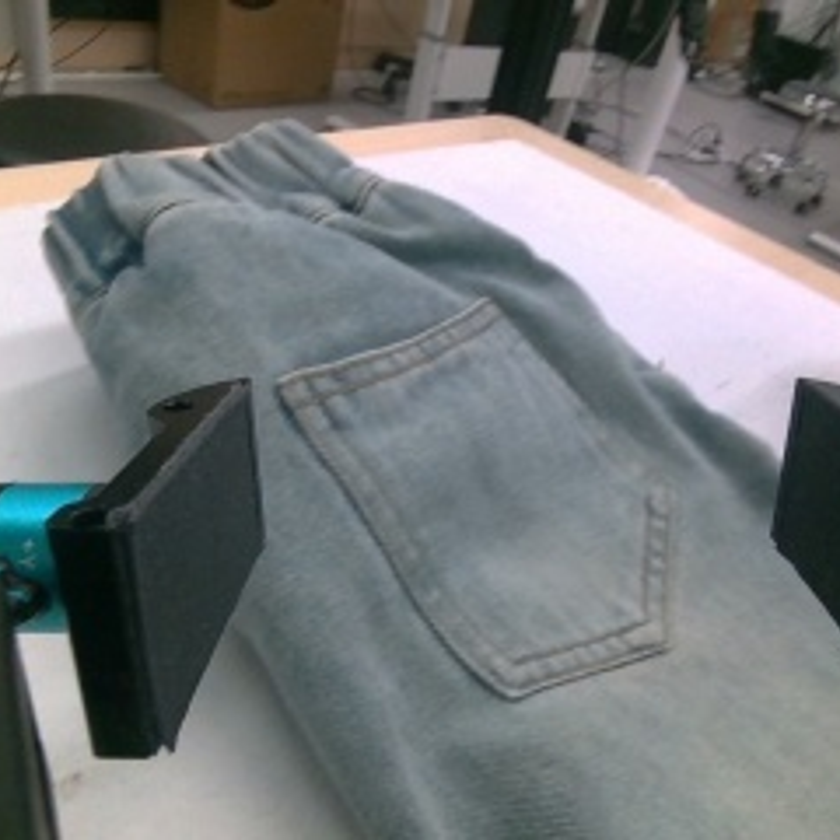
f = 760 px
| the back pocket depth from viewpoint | 213 mm |
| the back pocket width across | 105 mm |
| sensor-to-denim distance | 194 mm |
